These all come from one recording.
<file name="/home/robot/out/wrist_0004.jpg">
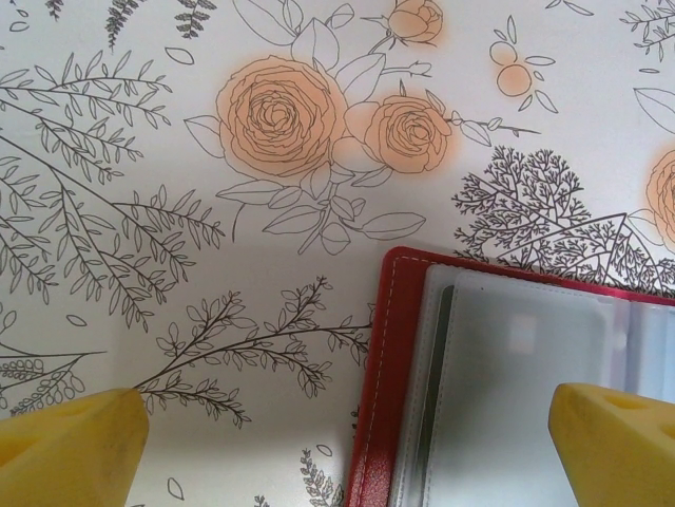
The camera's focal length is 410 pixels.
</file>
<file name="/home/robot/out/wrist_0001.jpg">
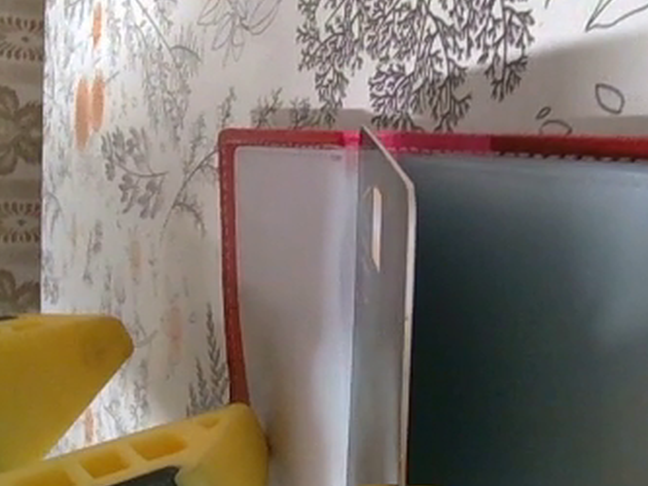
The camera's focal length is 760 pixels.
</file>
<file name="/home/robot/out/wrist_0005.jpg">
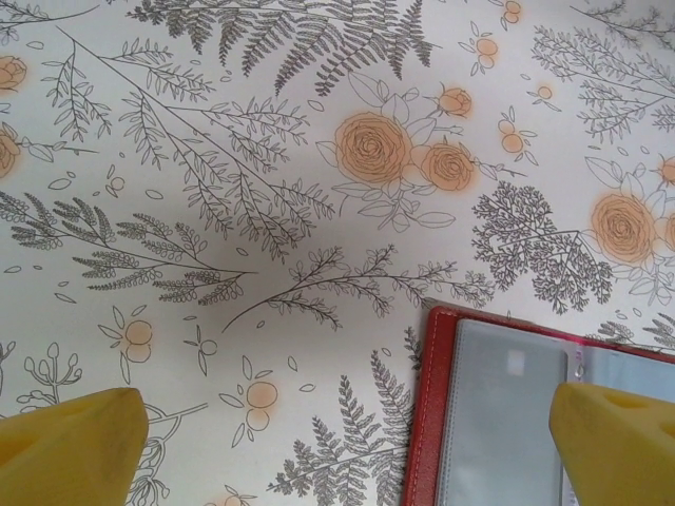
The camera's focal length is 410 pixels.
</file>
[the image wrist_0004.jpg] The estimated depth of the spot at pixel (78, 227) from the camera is 12 cm.
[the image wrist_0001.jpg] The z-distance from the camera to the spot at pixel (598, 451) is 9 cm.
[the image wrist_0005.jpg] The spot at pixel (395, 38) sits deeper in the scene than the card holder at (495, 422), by 4 cm.
